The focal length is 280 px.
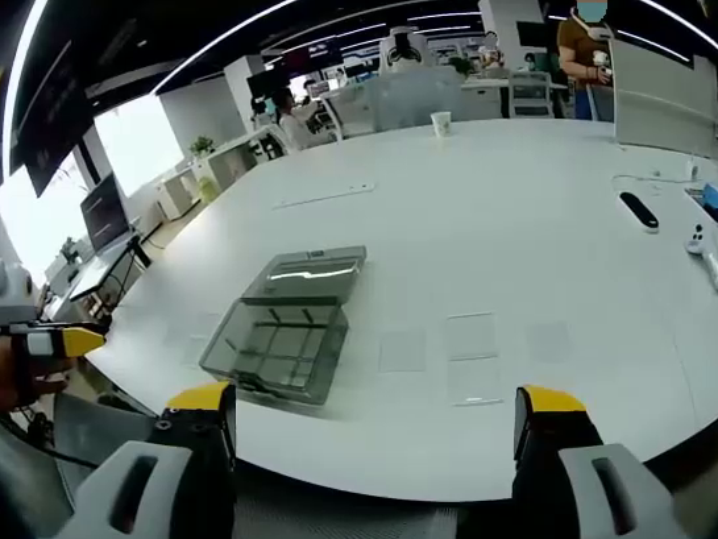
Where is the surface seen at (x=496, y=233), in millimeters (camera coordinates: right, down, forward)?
(208, -54, 386)

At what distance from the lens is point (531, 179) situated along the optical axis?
18.99 inches

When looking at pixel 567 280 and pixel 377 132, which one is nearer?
pixel 567 280

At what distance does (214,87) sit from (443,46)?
4785 millimetres

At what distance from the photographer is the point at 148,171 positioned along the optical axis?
142.72 inches

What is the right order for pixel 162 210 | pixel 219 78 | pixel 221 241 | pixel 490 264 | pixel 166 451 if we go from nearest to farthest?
pixel 166 451 < pixel 490 264 < pixel 221 241 < pixel 162 210 < pixel 219 78

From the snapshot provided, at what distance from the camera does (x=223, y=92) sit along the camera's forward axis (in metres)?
4.738

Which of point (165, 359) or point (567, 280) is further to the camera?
point (165, 359)

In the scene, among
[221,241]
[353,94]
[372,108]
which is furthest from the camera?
[353,94]

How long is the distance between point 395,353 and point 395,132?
1.010 metres

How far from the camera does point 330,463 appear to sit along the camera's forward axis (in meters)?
0.210

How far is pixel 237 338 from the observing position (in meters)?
0.354

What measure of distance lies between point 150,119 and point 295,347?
558.6cm

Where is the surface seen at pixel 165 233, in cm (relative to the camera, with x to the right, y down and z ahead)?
(-312.4, -56.4, 367.9)

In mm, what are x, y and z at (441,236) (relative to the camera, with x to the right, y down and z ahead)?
(129, -51, 419)

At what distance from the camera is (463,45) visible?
3.689 meters

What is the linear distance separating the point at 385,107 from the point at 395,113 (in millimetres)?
58

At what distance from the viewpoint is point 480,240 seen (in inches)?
15.21

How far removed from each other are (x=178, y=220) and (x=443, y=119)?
15.123ft

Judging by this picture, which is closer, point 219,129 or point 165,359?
point 165,359

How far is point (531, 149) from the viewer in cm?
60.8

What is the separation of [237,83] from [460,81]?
5692mm

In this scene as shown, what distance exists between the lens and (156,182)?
382.1 cm
